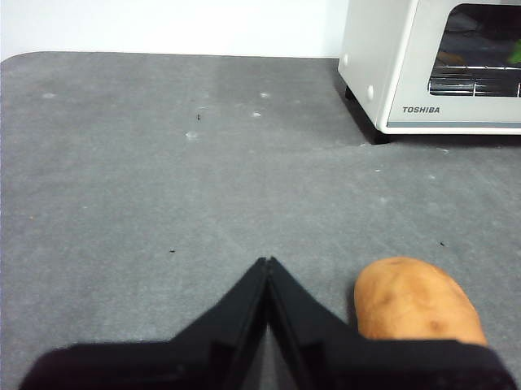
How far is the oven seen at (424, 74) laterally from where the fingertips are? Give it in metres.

Estimate: 0.158 m right.

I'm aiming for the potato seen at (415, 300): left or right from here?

Right, as far as I can tell.

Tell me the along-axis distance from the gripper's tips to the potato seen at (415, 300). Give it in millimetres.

50 mm along the approach axis.

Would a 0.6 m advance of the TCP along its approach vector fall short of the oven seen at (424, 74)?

no

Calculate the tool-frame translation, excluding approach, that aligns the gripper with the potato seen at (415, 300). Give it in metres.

Go 0.073 m right and 0.043 m down.

